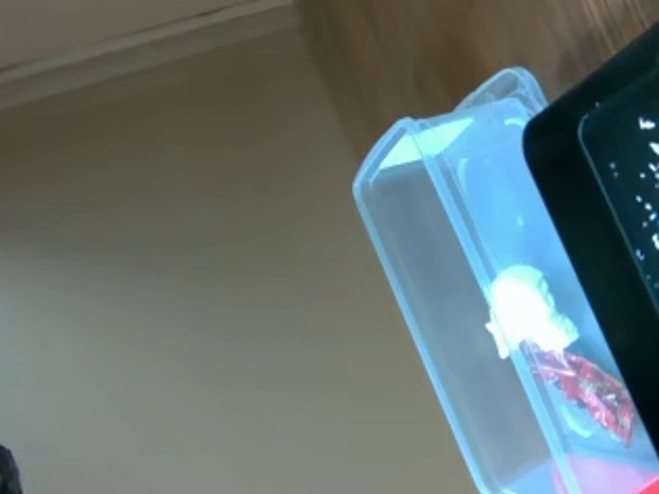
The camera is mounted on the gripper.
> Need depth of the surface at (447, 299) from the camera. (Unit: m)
0.626 m or so.
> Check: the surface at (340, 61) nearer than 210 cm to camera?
Yes.
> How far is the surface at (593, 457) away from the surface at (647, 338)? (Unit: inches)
Looks like 6.0 in.
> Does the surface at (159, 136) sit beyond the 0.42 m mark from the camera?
Yes.
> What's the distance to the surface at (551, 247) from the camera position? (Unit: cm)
It's about 53.8 cm away.
